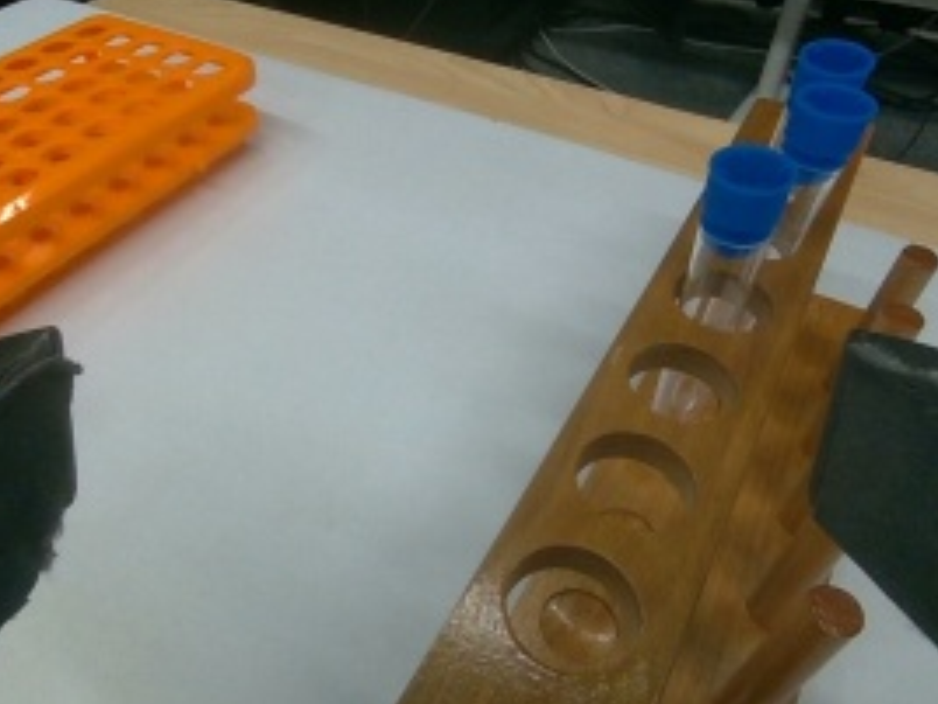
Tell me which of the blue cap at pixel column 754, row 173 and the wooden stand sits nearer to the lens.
wooden stand

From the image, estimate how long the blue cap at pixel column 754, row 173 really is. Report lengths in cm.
2.1

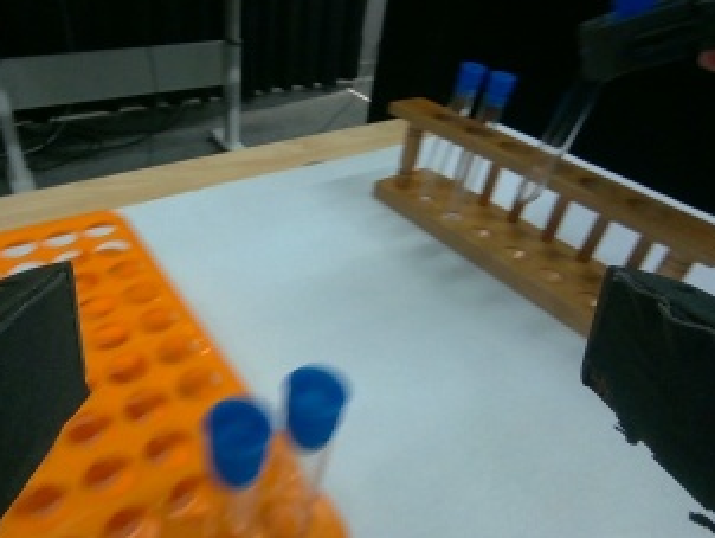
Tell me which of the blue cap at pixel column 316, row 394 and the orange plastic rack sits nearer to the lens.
blue cap

